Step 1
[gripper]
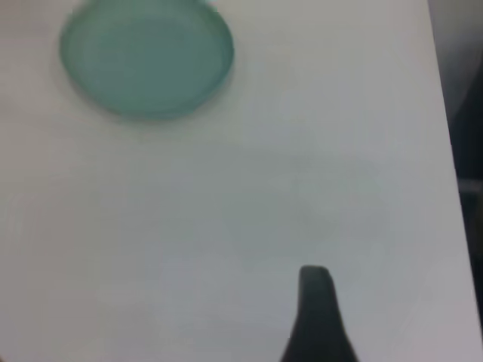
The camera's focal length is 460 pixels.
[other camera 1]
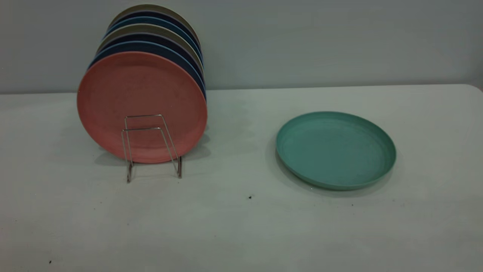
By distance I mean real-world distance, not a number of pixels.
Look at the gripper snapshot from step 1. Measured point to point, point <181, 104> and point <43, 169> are 0.165 m apart.
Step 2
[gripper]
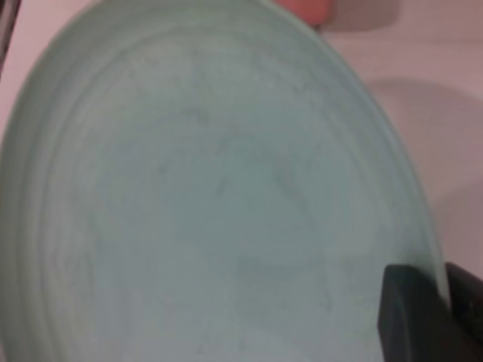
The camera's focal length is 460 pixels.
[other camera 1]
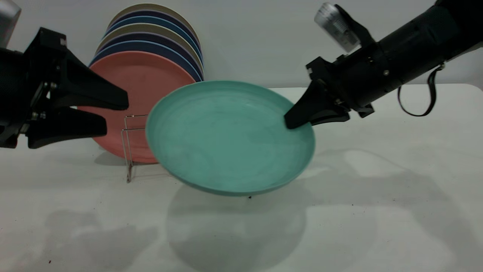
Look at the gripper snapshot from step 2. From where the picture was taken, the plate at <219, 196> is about 0.162 m away.
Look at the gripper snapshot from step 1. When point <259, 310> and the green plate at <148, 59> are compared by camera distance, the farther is the green plate at <148, 59>.
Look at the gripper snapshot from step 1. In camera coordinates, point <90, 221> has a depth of 0.459 m.
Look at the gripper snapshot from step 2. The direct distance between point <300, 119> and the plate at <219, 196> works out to 0.040 m.
